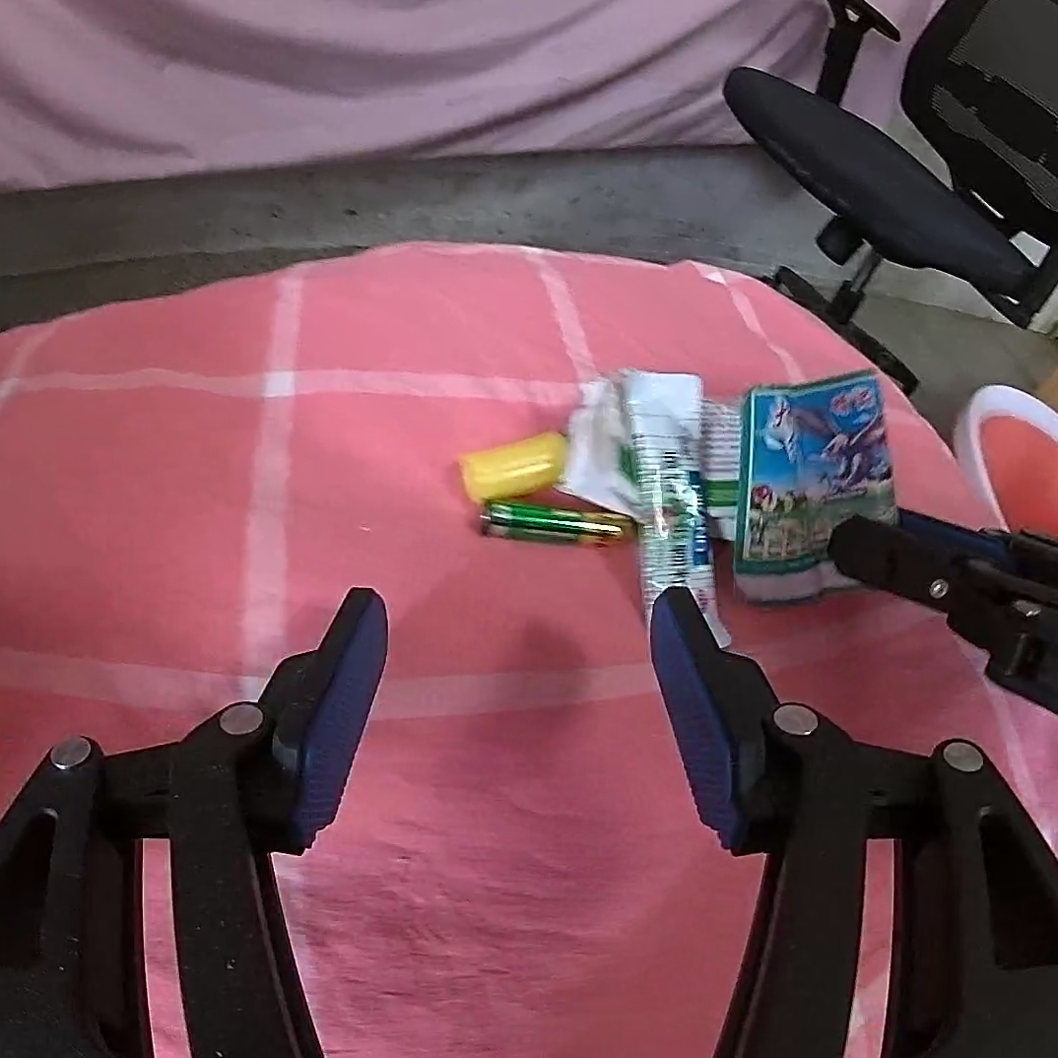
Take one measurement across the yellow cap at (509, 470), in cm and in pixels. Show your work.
True size ≈ 3.0 cm
Opposite edges: (462, 484), (566, 455)
Apparent size = √((566 − 462)² + (484 − 455)²) = 108 px
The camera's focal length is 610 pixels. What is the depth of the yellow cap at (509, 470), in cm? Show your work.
Distance = focal length × true size ÷ apparent size = 610 × 3.0 ÷ 108 = 16.9 cm
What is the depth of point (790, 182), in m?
1.121
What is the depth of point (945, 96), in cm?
71.3
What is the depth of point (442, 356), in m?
0.203
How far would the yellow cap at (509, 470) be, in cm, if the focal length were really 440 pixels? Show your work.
Distance = focal length × true size ÷ apparent size = 440 × 3.0 ÷ 108 = 12.2 cm
